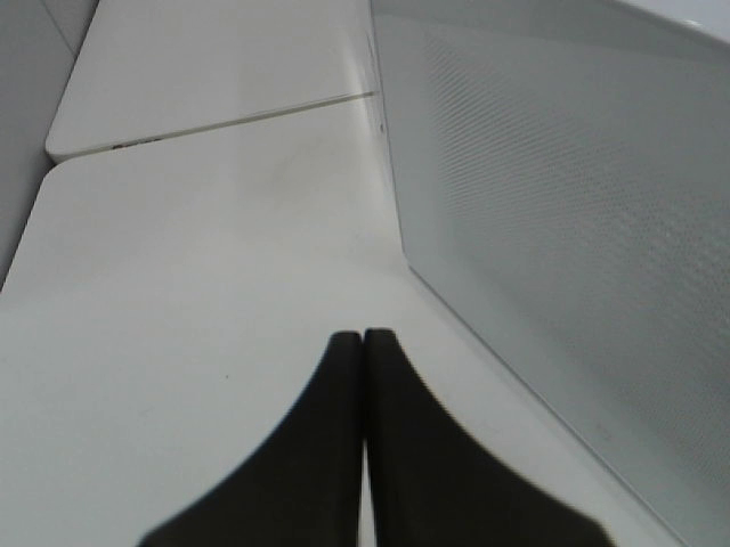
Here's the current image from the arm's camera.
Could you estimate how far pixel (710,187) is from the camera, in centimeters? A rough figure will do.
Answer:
16 centimeters
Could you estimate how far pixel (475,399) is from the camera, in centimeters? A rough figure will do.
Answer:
35 centimeters
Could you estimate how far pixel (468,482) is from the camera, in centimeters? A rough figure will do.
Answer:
7 centimeters
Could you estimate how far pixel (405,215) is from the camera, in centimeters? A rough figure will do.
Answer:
38 centimeters
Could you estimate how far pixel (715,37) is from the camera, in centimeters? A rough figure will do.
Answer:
14 centimeters
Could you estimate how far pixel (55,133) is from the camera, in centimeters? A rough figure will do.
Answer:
62 centimeters
